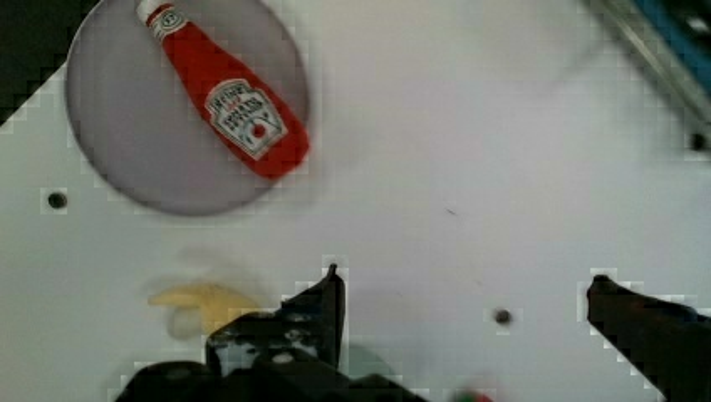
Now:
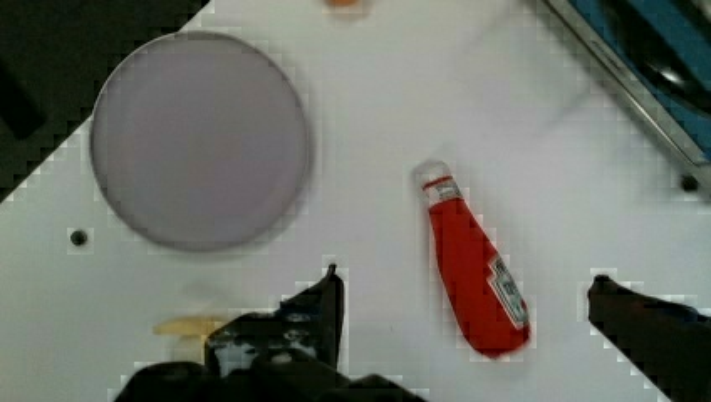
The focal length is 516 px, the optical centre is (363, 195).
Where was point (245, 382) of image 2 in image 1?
on the gripper
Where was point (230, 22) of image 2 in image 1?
hidden
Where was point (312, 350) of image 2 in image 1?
on the gripper
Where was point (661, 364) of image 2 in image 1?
on the gripper
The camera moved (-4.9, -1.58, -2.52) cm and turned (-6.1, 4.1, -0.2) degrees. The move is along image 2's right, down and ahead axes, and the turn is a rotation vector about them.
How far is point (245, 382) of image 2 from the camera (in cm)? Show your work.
In image 1: it moves with the camera, so can't triangulate
Depth ≈ 9.9 cm
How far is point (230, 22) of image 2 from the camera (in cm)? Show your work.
In image 1: hidden, so can't triangulate
Depth ≈ 55.4 cm
